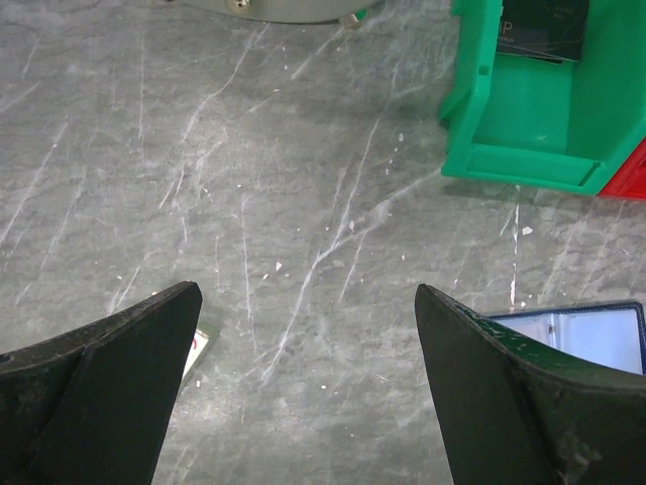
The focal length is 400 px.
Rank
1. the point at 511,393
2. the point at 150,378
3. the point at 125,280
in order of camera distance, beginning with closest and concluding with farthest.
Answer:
the point at 511,393
the point at 150,378
the point at 125,280

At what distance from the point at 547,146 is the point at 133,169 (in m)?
0.34

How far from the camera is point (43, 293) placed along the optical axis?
0.31 meters

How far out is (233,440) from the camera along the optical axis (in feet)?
1.02

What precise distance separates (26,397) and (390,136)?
301 mm

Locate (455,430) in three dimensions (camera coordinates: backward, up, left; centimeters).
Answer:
(-11.6, -5.5, -4.0)

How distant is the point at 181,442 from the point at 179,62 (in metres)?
0.30

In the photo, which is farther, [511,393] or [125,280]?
[125,280]

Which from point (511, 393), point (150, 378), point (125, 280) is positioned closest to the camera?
point (511, 393)

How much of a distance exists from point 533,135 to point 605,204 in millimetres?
83

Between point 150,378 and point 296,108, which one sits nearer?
point 150,378

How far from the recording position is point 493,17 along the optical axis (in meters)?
0.25

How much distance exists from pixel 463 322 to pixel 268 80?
276mm

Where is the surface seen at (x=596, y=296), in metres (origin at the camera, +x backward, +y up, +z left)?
(-0.323, -0.042, -0.226)

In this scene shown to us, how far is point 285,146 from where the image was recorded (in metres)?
0.32

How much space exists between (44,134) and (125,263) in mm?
124

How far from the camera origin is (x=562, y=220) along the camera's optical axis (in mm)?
325

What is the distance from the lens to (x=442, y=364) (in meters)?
0.13

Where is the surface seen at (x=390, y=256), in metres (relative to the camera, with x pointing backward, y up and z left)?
(-0.320, -0.009, -0.055)

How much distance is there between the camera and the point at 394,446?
0.31 metres

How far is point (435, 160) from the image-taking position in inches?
12.77

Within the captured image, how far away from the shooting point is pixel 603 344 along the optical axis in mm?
320

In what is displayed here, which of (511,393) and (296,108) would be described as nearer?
(511,393)
